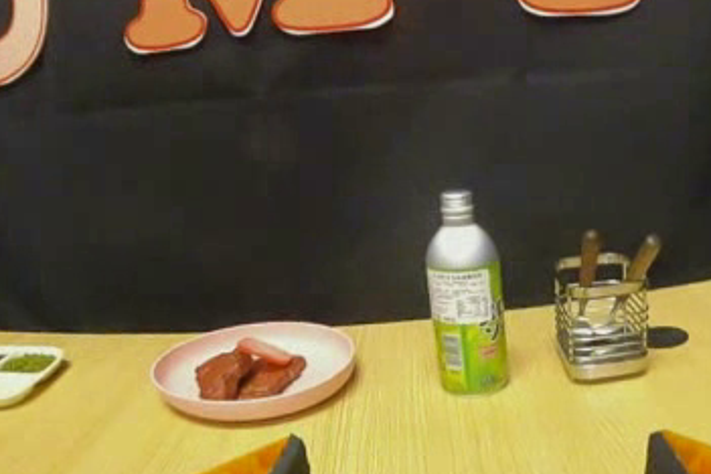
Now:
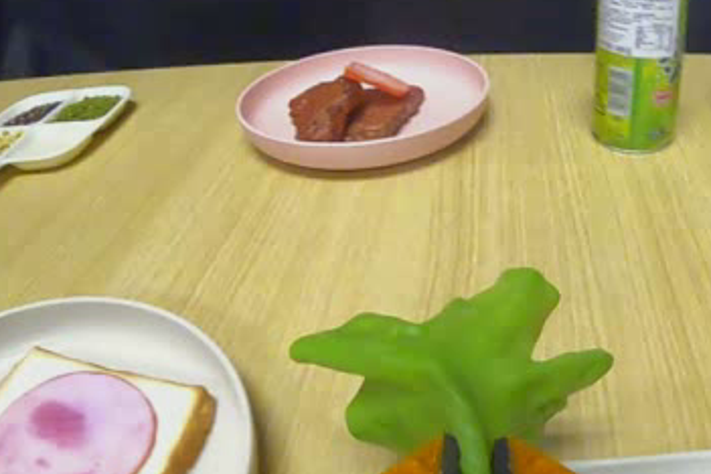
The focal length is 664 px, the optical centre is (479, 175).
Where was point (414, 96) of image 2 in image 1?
[295, 364]
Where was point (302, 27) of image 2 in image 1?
[203, 299]
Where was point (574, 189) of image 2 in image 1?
[421, 427]
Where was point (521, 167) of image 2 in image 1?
[381, 413]
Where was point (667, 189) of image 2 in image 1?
[497, 422]
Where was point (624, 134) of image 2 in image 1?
[463, 383]
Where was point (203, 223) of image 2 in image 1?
[127, 461]
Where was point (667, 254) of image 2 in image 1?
[488, 473]
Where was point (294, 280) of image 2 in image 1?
out of view
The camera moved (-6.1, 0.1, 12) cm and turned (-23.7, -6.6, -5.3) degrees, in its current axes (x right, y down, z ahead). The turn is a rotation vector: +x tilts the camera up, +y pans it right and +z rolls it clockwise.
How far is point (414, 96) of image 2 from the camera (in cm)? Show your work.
Same point in image 1: (295, 364)
Lens distortion: too large to triangulate
Depth ~ 56.4 cm
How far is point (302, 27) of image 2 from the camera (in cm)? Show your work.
Same point in image 1: (203, 299)
Lens distortion: too large to triangulate
Depth ~ 78.8 cm
